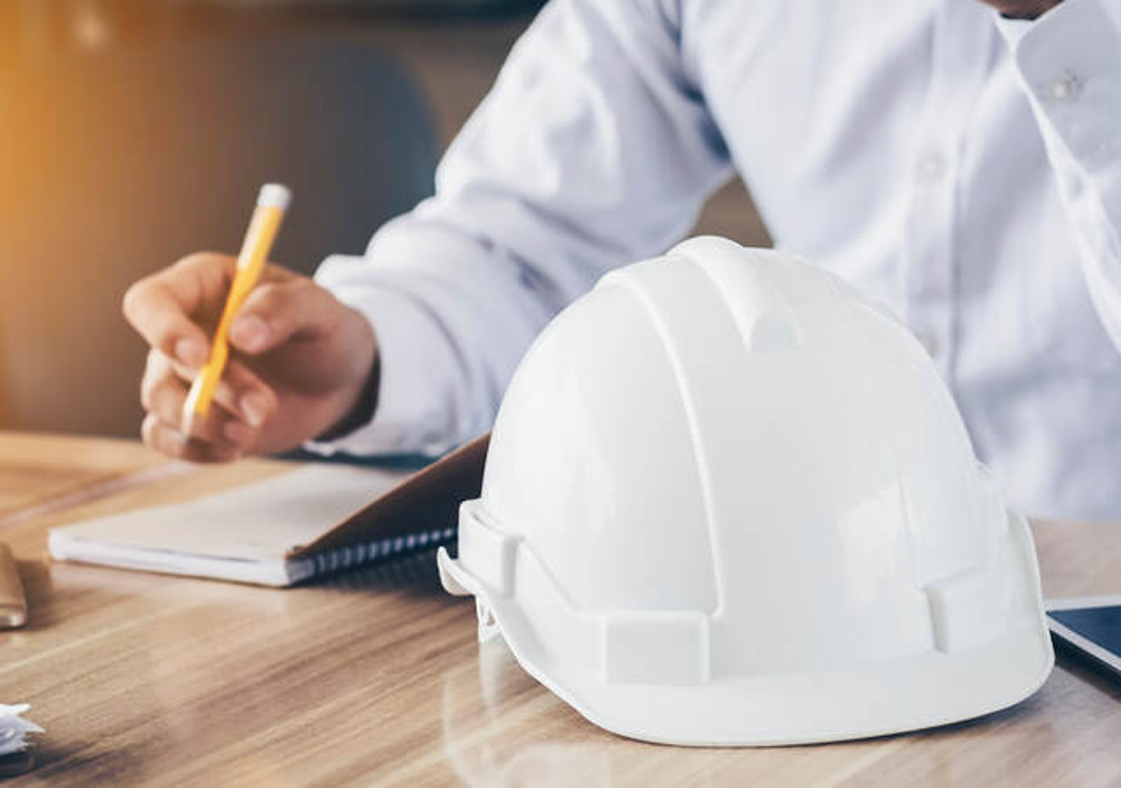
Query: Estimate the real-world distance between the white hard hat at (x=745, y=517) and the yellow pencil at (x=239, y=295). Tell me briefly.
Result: It's about 0.451 m.
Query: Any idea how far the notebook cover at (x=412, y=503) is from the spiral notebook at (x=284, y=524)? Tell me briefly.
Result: Straight line: 0.121 m.
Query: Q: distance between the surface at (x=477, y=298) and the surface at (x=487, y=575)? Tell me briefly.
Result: 0.648 m or so.
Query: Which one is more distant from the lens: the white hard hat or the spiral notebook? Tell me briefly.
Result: The spiral notebook is further.
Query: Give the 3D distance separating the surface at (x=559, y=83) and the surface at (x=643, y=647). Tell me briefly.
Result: approx 0.833 m
